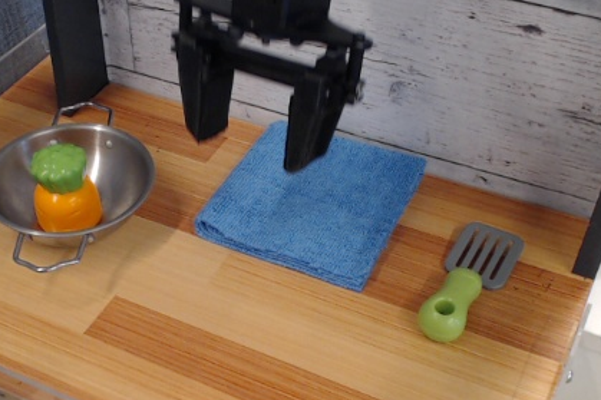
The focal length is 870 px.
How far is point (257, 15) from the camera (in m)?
0.39
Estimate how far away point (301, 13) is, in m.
0.40
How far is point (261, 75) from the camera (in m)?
0.41
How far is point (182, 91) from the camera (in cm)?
42.7
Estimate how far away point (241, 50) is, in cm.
41.3
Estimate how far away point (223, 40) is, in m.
0.42
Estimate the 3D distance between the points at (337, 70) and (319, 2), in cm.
4.1
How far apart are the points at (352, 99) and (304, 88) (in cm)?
2.2
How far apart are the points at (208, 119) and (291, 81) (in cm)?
5.6
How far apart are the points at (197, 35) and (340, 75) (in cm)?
7.4
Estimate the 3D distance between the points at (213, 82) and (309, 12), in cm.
6.1
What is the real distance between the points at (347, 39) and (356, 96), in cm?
2.6
